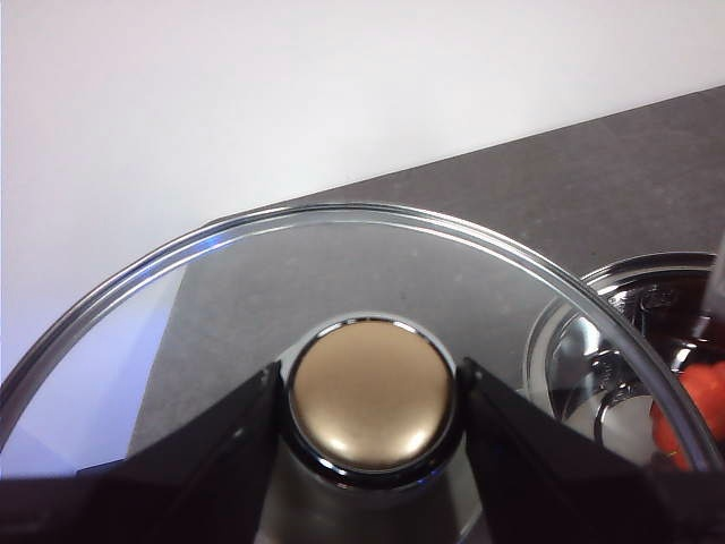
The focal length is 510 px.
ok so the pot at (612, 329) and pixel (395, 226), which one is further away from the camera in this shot pixel (395, 226)
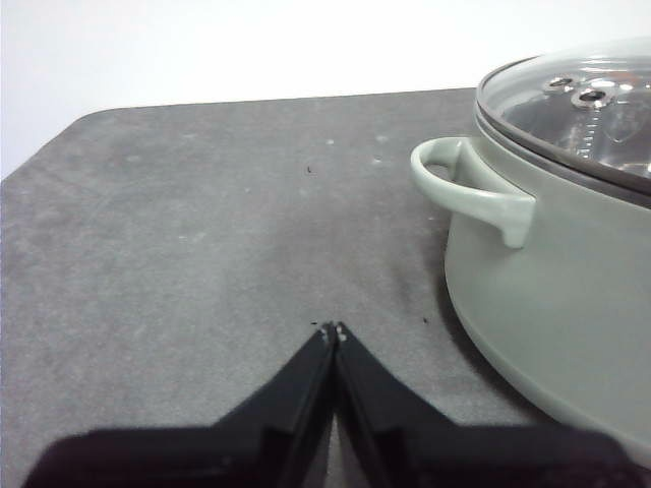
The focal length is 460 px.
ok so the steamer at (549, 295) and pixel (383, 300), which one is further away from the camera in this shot pixel (383, 300)
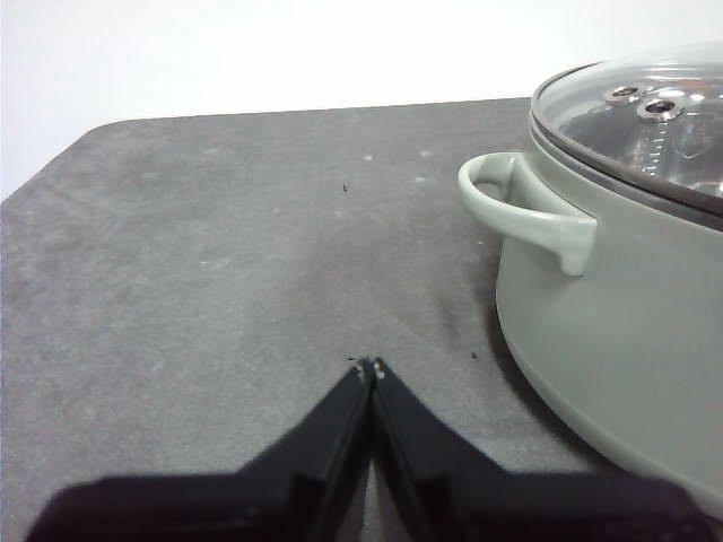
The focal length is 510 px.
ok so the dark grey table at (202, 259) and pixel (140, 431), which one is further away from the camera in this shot the dark grey table at (202, 259)
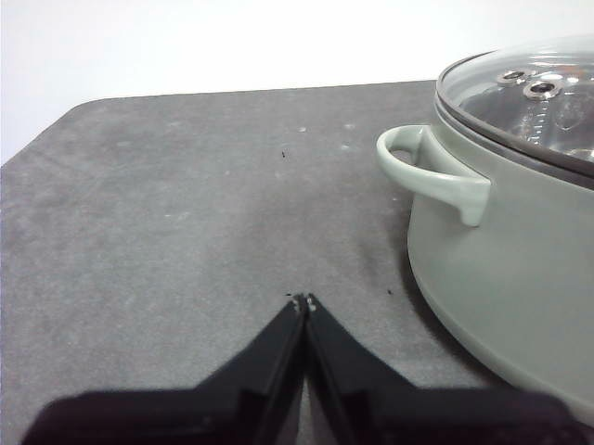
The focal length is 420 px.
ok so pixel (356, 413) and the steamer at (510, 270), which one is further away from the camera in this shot the steamer at (510, 270)
